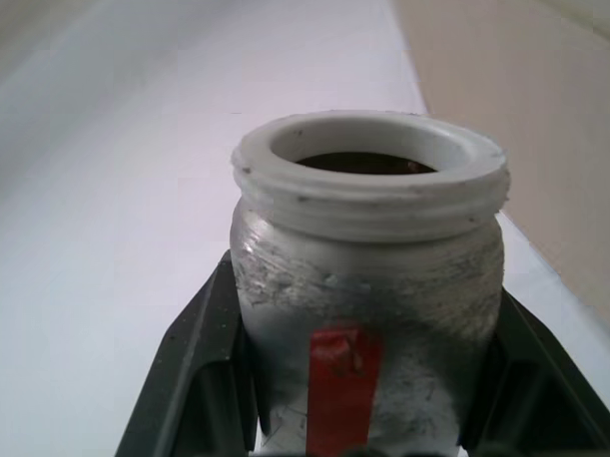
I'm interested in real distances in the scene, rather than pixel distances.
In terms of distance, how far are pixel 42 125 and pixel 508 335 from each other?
3.216ft

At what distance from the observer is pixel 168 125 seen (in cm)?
76.7

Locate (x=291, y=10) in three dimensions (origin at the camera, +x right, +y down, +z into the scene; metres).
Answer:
(-0.028, -0.437, 0.779)

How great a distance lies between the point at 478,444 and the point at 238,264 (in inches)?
2.01

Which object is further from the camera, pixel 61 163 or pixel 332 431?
pixel 61 163

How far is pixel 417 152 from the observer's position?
0.07 metres

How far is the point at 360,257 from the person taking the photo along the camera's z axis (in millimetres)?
54

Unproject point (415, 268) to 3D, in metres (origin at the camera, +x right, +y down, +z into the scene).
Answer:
(0.015, 0.006, 0.054)

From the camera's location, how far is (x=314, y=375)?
59 millimetres

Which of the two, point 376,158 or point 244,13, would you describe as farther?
point 244,13

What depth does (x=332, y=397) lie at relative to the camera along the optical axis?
60 mm

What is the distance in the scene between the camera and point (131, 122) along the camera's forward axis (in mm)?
784

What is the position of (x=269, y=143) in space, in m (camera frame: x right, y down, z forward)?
(-0.006, -0.013, 0.062)

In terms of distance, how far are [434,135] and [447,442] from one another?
0.173 ft

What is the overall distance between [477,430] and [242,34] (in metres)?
0.85

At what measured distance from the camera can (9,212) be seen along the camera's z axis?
30.80 inches

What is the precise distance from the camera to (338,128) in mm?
69

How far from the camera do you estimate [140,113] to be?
78.5 cm

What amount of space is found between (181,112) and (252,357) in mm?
782

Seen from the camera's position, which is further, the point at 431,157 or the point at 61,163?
the point at 61,163

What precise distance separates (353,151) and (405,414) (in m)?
0.04
